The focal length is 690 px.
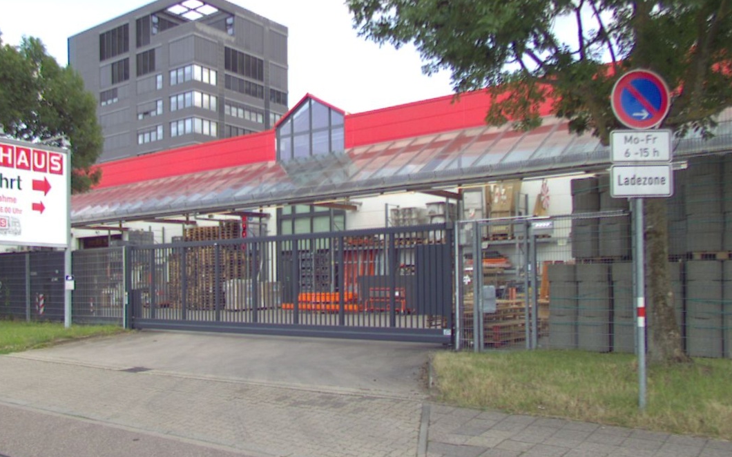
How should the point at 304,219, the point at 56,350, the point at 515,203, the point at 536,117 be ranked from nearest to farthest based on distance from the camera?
the point at 536,117, the point at 56,350, the point at 515,203, the point at 304,219

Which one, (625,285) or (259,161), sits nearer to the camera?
(625,285)

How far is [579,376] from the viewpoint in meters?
9.12

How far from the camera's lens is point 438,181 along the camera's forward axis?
2479 cm

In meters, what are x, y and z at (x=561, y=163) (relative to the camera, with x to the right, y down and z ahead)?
(5.95, -1.94, 23.01)

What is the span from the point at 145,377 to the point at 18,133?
14813mm

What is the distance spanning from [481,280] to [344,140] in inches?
800

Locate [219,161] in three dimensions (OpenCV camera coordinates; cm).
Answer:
(-802, -356, 3724)

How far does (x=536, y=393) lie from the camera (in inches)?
322

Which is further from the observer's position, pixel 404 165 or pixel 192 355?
pixel 404 165

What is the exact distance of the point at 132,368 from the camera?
38.6 ft

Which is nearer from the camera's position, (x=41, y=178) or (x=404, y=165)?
(x=41, y=178)

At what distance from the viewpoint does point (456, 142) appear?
3048cm

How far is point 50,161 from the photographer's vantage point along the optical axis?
63.8 feet

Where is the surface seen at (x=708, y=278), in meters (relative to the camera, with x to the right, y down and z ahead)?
(5.32, 0.80, 11.96)

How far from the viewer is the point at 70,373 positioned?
11.3 metres

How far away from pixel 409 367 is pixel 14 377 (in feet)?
22.6

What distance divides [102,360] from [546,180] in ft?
50.1

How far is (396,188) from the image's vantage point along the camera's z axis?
25.6 meters

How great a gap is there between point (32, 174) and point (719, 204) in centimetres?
1662

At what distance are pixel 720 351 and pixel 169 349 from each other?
10.2 m

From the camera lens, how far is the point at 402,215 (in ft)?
98.1

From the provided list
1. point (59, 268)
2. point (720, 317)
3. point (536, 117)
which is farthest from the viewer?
point (59, 268)
